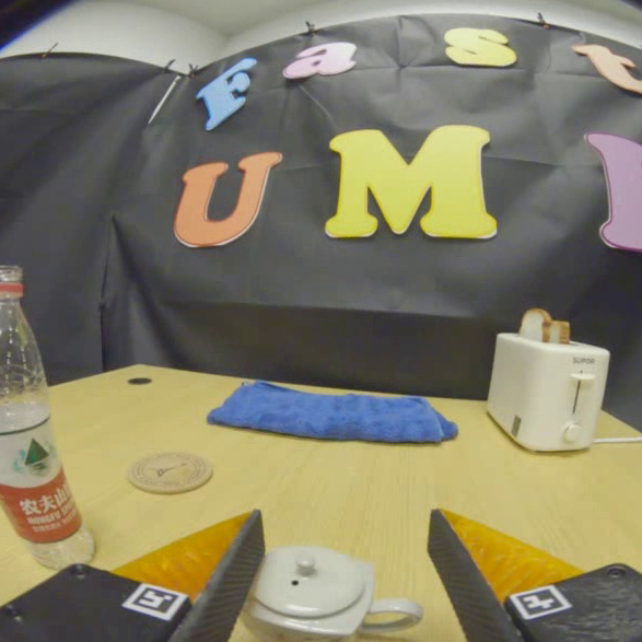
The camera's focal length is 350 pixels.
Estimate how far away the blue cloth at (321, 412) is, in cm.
52.6
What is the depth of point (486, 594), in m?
0.07
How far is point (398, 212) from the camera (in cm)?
64.0
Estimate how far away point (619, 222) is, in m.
0.45
